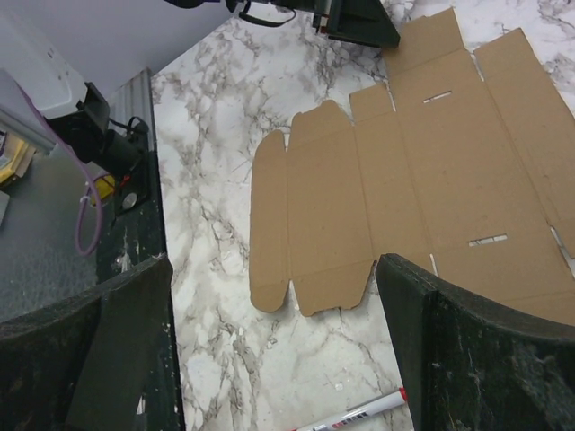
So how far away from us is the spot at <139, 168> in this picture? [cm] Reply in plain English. About 58.5 cm.
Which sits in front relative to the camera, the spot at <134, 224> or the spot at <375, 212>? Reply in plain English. The spot at <375, 212> is closer.
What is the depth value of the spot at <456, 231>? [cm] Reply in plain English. Approximately 31.0 cm.
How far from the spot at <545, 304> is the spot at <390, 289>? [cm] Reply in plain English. roughly 19.8 cm
